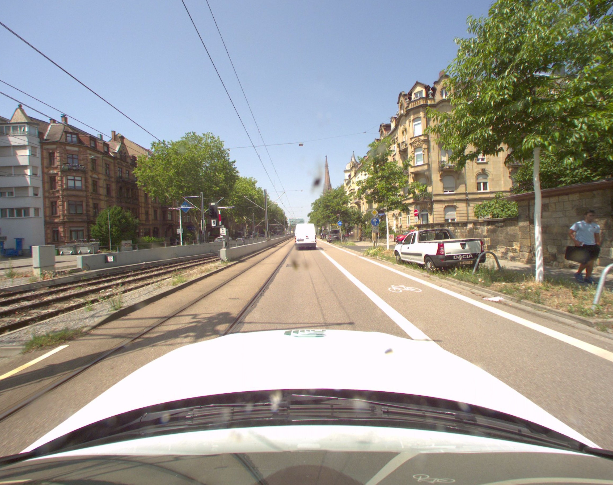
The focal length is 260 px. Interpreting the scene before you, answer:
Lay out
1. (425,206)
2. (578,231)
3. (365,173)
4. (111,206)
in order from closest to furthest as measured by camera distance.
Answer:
(578,231)
(365,173)
(425,206)
(111,206)

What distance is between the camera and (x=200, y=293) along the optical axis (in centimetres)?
701

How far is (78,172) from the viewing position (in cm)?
3578

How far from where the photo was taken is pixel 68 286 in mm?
10819

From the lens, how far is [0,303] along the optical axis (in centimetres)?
761

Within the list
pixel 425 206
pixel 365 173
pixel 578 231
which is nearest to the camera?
pixel 578 231

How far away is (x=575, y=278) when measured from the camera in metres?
6.67

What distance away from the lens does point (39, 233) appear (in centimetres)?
3511

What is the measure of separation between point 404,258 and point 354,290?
17.6ft

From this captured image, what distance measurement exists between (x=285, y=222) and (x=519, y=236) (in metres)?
57.4

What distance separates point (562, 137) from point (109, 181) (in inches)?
2118

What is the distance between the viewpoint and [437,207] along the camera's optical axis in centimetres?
3122

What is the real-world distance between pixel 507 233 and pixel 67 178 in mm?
49281

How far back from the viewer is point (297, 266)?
1235cm

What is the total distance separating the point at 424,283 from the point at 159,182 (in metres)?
50.7

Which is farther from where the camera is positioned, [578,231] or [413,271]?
[413,271]

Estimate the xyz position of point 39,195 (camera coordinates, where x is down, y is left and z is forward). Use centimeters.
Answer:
(-642, 3727, 3504)

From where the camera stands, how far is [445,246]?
8657 mm

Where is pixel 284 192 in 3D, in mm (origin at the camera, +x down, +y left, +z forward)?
(-6075, 2727, 31614)

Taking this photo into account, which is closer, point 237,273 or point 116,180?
point 237,273

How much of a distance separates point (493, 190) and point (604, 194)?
93.1ft

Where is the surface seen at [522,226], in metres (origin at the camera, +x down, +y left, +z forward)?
(-0.63, -8.34, 10.10)

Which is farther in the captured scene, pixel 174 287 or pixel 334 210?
pixel 334 210
